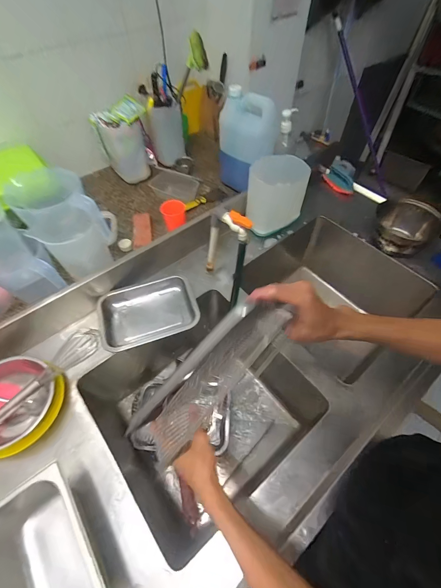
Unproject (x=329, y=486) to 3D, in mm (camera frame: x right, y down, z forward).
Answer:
(219, 386, 546)

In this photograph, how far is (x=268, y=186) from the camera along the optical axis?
32.39 inches

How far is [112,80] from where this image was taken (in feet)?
3.41

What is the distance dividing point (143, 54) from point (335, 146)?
1.80 m

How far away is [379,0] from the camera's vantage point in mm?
1817

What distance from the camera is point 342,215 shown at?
43.24 inches

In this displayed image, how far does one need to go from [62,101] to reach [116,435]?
4.043ft

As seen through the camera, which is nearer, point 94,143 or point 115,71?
point 115,71

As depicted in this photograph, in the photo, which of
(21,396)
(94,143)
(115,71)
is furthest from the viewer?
(94,143)

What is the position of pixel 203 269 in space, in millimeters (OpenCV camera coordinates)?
(-55, -81, 884)

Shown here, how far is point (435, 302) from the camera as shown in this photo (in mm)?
865

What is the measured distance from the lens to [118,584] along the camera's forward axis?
48.9 centimetres

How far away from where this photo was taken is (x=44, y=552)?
1.680ft

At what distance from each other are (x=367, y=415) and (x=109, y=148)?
1172mm

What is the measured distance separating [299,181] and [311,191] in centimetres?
27.6

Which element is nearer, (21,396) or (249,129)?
(21,396)

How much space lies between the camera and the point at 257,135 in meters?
0.95

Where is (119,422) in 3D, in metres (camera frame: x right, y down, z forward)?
(-0.350, 0.446, 0.945)

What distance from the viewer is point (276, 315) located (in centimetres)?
35.4

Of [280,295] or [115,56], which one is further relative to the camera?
[115,56]

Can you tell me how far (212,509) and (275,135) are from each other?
3.467 ft

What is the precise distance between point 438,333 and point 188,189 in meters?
0.94

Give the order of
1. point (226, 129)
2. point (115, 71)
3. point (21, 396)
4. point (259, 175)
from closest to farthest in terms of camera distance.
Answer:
point (21, 396) → point (259, 175) → point (226, 129) → point (115, 71)
